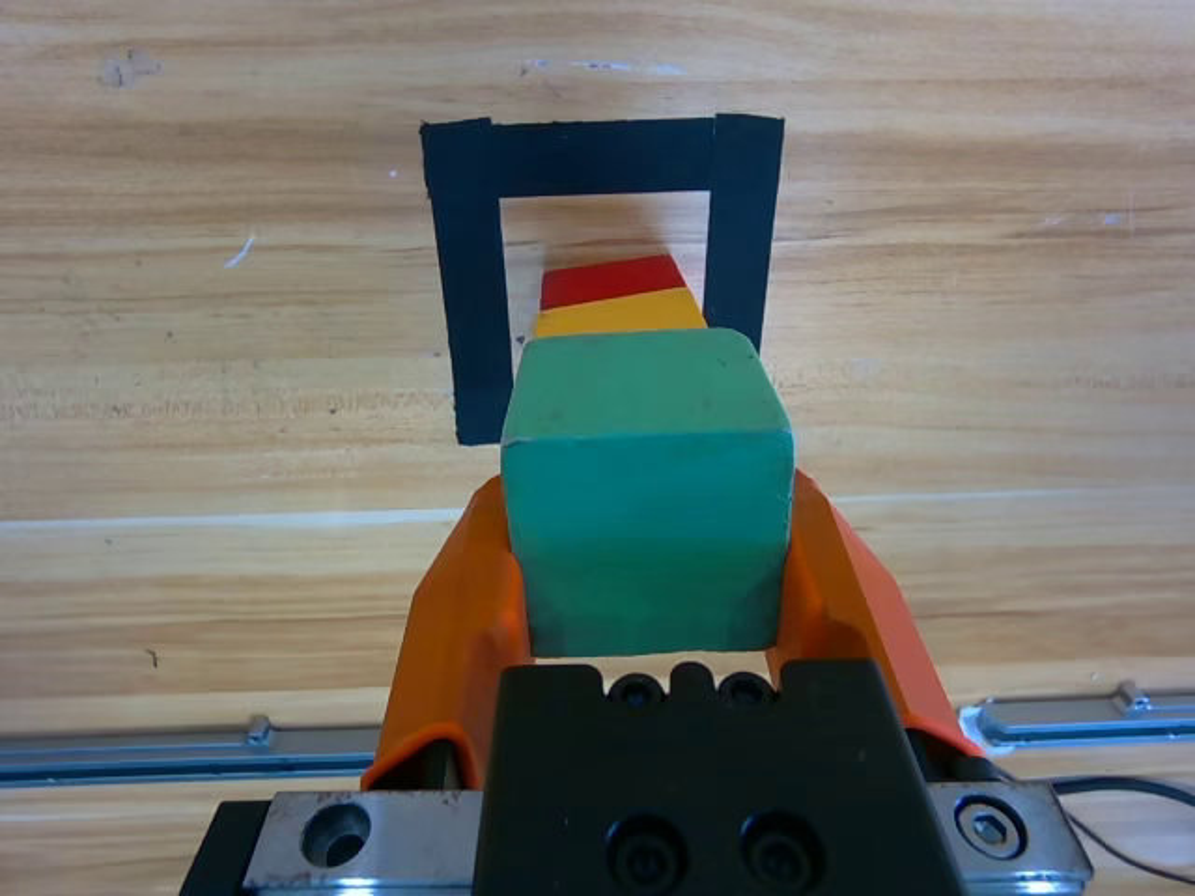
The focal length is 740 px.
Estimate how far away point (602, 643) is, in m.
0.120
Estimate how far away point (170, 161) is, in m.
0.207
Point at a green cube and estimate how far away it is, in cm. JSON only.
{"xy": [648, 490], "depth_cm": 10.8}
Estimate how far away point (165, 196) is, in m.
0.211
